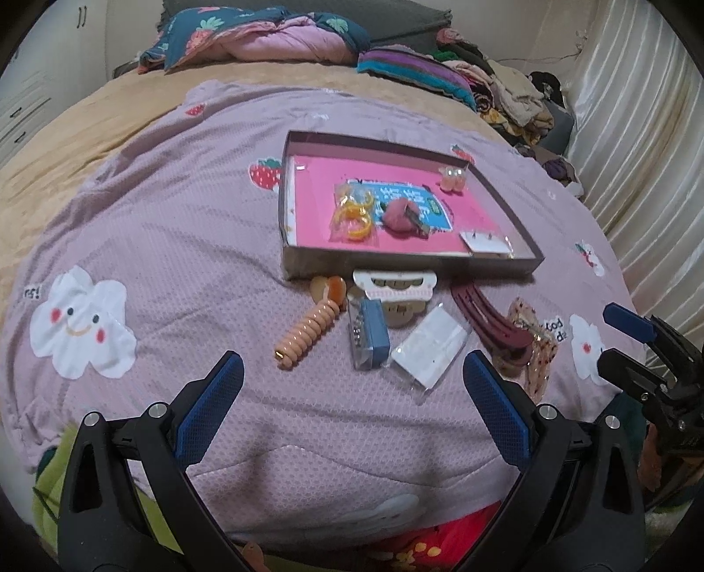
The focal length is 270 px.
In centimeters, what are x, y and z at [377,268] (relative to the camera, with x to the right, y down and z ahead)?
(2.1, -1.1, 22.3)

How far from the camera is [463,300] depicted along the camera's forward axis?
0.250 metres

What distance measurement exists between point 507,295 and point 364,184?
22.3 cm

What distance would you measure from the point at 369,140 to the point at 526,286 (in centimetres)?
29.4

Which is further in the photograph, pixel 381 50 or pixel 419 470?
pixel 381 50

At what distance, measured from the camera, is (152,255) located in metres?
0.198

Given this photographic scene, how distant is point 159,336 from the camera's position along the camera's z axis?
0.546 ft

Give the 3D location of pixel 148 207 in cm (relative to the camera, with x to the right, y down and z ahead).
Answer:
(-22.7, -8.2, 23.4)

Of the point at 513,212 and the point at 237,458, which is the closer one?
the point at 237,458

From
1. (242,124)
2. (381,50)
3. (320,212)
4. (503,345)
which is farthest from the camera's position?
(381,50)

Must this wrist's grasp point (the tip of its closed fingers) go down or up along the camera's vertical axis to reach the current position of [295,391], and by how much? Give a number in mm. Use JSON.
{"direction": "down", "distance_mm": 40}

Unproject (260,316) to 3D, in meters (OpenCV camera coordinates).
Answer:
(-0.070, 0.027, 0.199)

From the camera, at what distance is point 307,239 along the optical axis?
253 millimetres

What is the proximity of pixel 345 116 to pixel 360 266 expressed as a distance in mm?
412

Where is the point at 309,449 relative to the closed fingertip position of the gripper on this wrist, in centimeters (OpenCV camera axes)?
(-2.6, 7.3, 1.8)

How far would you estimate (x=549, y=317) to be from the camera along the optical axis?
269mm

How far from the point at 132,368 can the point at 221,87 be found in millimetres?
631

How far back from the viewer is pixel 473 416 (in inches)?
7.09

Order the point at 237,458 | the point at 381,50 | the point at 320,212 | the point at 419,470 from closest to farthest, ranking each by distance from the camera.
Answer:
the point at 237,458 < the point at 419,470 < the point at 320,212 < the point at 381,50

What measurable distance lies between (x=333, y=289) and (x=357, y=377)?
0.232 feet

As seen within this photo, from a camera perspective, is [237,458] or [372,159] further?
[372,159]

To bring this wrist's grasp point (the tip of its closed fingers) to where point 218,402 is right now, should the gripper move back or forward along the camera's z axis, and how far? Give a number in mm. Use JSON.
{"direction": "back", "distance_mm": 46}

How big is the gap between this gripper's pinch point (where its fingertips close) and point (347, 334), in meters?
0.078

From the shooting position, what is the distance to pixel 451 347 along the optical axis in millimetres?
202

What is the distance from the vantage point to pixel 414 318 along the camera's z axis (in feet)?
0.752

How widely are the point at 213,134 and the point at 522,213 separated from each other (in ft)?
1.758

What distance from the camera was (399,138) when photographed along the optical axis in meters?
0.470
